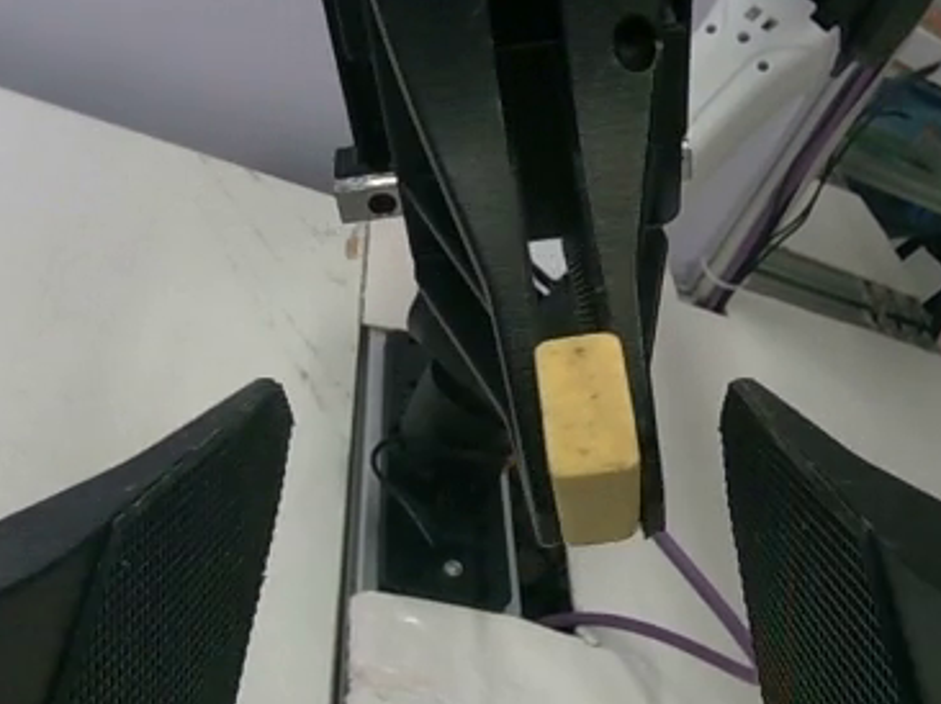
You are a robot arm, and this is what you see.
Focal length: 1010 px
Length of the eraser near (584, 438), in cm? No need to be exact. Number only. -> 3
What depth would a depth sensor at the camera report for the eraser near (584, 438), in cm? No need to be exact. Number only. -> 15
